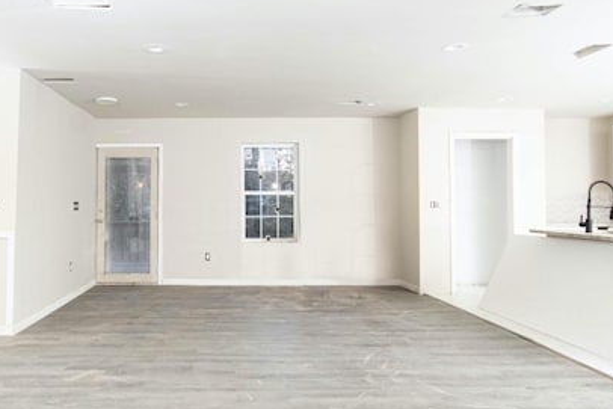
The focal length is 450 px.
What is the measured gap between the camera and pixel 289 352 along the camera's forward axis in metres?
3.71

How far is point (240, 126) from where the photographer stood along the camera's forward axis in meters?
6.60

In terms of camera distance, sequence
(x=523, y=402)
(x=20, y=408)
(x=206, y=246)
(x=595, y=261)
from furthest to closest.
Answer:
(x=206, y=246) > (x=595, y=261) > (x=523, y=402) > (x=20, y=408)

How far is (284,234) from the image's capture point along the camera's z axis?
683cm

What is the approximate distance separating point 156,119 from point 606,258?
17.9 feet

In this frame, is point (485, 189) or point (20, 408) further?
point (485, 189)

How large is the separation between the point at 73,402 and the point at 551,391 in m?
3.02

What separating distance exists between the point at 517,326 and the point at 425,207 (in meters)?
1.98

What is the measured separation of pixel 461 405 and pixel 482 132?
173 inches

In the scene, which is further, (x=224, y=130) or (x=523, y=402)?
(x=224, y=130)

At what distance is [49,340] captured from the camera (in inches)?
145

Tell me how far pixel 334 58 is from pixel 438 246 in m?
3.37

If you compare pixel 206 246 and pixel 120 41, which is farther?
pixel 206 246

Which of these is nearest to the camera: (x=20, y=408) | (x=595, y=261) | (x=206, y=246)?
(x=20, y=408)

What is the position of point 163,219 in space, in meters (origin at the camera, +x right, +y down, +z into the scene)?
(-2.15, 0.22, 6.43)

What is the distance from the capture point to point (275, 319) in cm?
473

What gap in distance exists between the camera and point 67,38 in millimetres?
3093

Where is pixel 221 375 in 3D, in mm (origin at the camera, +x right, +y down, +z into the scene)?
(-616, 1196, 3140)

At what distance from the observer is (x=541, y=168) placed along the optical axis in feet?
21.5

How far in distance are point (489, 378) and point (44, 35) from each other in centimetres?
403

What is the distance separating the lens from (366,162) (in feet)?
22.5

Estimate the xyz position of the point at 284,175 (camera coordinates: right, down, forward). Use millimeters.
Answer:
(-368, -447, 6803)

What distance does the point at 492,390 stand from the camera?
3179 millimetres
